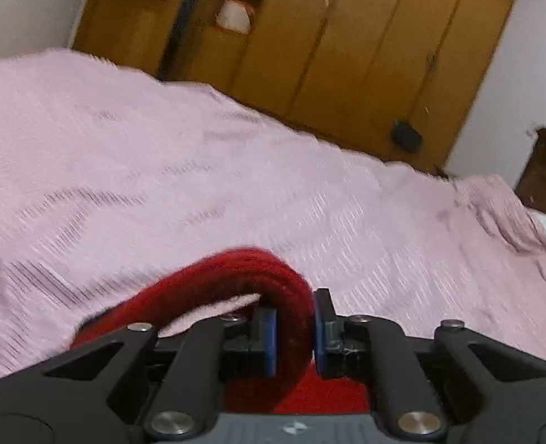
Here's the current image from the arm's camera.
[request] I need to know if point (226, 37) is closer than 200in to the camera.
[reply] Yes
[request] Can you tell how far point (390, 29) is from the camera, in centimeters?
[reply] 247
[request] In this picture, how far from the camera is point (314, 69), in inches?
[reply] 101
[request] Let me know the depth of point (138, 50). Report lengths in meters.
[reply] 2.76
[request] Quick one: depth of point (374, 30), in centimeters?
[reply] 247
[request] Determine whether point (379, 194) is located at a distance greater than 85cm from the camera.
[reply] Yes
